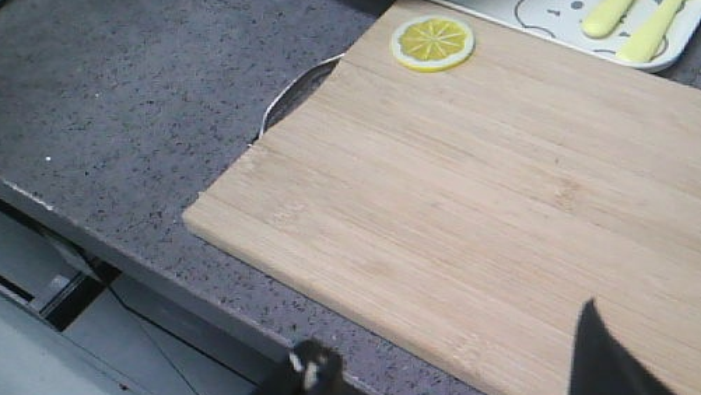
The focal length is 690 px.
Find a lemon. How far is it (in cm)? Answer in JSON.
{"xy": [431, 44], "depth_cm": 47.2}
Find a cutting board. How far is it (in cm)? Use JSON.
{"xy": [456, 206], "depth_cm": 38.9}
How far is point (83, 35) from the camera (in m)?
0.53
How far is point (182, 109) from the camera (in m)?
0.47
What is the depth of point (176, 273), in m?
0.39
